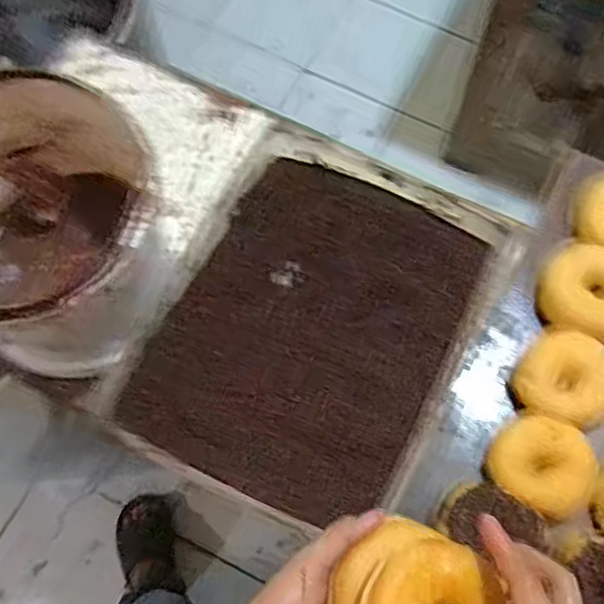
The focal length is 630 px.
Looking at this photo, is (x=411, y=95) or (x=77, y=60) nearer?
(x=77, y=60)

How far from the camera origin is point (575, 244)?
0.66m

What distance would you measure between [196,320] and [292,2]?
5.579ft

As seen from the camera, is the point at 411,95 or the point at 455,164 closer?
the point at 455,164

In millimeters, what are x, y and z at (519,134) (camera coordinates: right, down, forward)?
(541, -406, 1578)

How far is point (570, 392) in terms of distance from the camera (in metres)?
0.60

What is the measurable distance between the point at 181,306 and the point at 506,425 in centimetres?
34.5

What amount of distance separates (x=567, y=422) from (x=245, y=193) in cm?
41.1

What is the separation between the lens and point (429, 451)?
0.57 m

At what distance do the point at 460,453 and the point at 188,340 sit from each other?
0.29 m

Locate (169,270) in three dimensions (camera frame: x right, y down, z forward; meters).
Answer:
(-0.126, -0.027, 0.622)

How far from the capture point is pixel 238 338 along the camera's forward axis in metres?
0.65

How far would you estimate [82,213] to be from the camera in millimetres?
690

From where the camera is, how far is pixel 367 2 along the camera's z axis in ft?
6.94

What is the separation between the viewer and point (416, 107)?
6.225ft

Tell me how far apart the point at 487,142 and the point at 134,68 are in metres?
1.06

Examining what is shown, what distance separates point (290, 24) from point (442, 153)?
26.51 inches

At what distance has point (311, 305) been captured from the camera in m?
0.66

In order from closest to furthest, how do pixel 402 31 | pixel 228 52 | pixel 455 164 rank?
pixel 455 164
pixel 228 52
pixel 402 31

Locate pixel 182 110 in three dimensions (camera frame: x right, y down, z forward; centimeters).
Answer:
(-13.7, -21.8, 77.7)

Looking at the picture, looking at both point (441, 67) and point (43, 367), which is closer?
point (43, 367)

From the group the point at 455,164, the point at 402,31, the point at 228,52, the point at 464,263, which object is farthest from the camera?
the point at 402,31

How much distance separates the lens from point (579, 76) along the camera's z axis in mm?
1449
